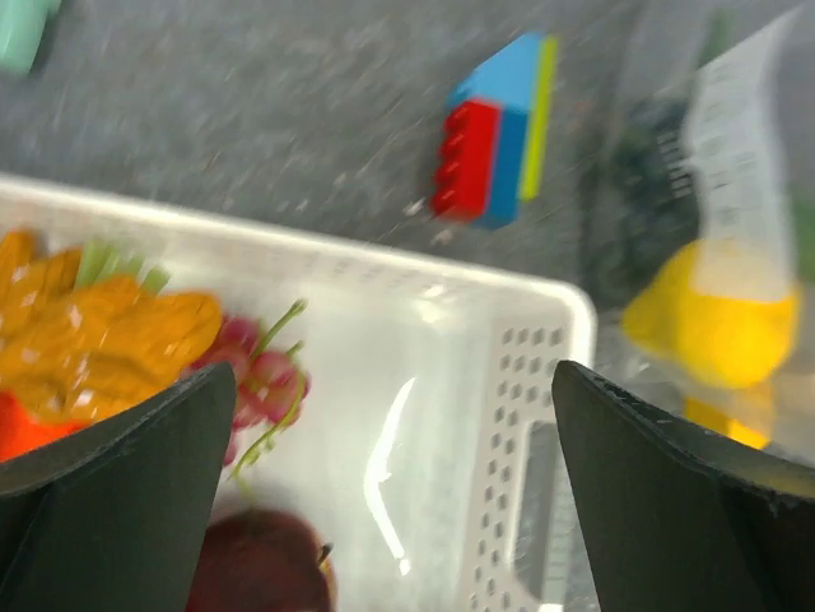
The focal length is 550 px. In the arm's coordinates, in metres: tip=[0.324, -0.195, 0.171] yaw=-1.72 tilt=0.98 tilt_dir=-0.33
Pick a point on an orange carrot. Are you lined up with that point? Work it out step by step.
Orange carrot: pixel (69, 338)
Going straight down, the gripper lands at: (323, 363)
Error right in the picture: about -0.108 m
Error up in the picture: about 0.013 m
Picture right, in the arm's axes = (cos(yaw), sin(yaw)) = (cos(-1.72), sin(-1.72)) = (-0.149, -0.989)
Picture up, in the arm's axes = (-sin(yaw), cos(yaw)) = (0.989, -0.149)
Move = error right * picture right + error up * picture up = -0.108 * (-0.149, -0.989) + 0.013 * (0.989, -0.149) = (0.029, 0.105) m
Goal = tip + move = (0.324, -0.195) + (0.029, 0.105) = (0.353, -0.090) m
Distance to move = sqrt(0.029^2 + 0.105^2) = 0.109 m
Lined up (within 0.02 m)? 0.109 >= 0.02, so no
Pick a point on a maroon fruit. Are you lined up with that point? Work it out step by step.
Maroon fruit: pixel (260, 568)
Going straight down, the gripper lands at: (323, 363)
Error right in the picture: about -0.033 m
Error up in the picture: about -0.086 m
Picture right, in the arm's axes = (cos(yaw), sin(yaw)) = (cos(-1.72), sin(-1.72)) = (-0.149, -0.989)
Picture up, in the arm's axes = (-sin(yaw), cos(yaw)) = (0.989, -0.149)
Move = error right * picture right + error up * picture up = -0.033 * (-0.149, -0.989) + (-0.086) * (0.989, -0.149) = (-0.080, 0.045) m
Goal = tip + move = (0.324, -0.195) + (-0.080, 0.045) = (0.244, -0.150) m
Distance to move = sqrt((-0.080)^2 + 0.045^2) = 0.092 m
Lined up (within 0.02 m)? 0.092 >= 0.02, so no
